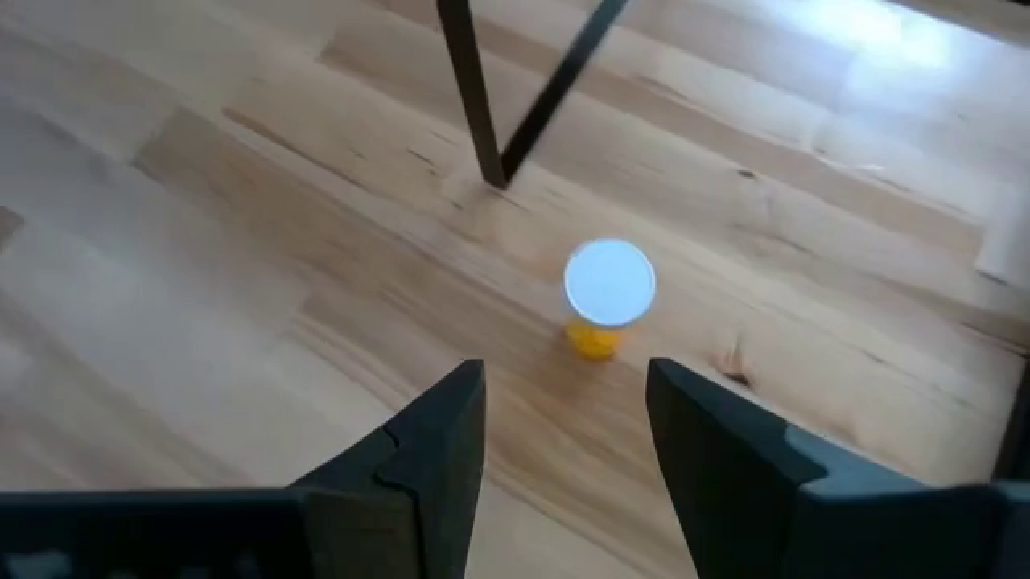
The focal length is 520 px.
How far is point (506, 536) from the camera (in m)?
0.189
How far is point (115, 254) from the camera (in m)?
0.229
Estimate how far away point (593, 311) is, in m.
0.147
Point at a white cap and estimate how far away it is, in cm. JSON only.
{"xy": [609, 272], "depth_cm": 15.0}
